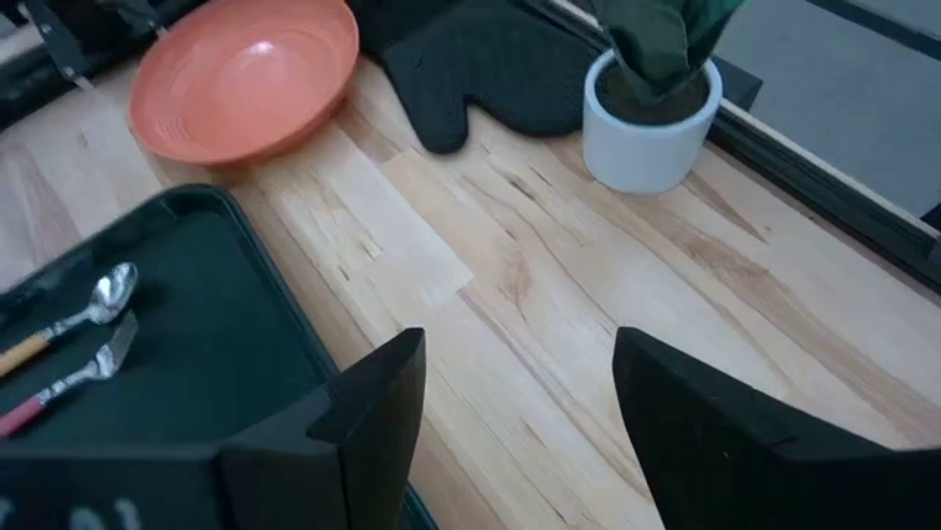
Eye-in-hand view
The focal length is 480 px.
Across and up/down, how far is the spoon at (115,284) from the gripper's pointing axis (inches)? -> left by 12.6 inches and down by 4.0 inches
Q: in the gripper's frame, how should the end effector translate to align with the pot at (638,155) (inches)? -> right by 4.4 inches and up by 0.4 inches
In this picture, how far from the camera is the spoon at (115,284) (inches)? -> 16.0 inches
